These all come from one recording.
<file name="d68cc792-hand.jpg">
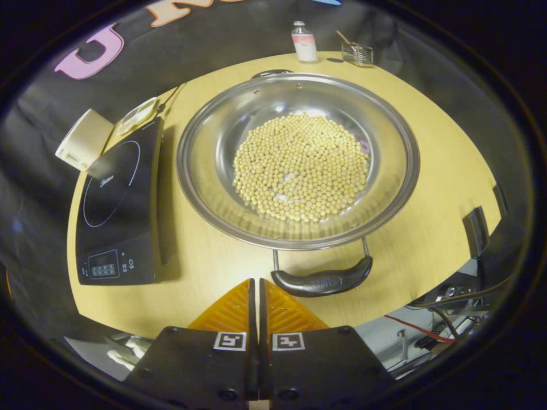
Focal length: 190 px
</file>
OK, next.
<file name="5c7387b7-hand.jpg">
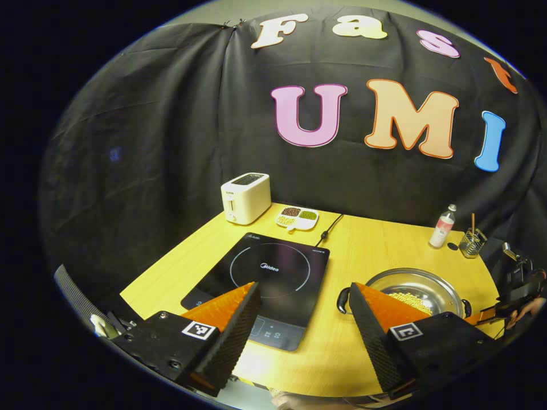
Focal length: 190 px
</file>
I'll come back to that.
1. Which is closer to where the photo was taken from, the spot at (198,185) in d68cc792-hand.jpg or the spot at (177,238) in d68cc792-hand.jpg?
spot at (198,185) in d68cc792-hand.jpg
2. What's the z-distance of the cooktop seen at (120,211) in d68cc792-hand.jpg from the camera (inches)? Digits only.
7.8
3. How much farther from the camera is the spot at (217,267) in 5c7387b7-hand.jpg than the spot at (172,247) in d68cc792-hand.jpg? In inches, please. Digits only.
6.9
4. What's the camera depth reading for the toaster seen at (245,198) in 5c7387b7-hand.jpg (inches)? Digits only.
24.7
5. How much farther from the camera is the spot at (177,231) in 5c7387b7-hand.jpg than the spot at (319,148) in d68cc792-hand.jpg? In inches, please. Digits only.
23.0
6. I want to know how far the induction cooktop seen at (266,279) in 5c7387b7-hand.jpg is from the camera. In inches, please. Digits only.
14.8
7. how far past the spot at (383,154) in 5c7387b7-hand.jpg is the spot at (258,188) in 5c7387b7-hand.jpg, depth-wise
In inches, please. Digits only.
6.6
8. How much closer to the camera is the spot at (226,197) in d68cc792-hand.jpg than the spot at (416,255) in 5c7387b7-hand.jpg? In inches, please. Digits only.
8.5
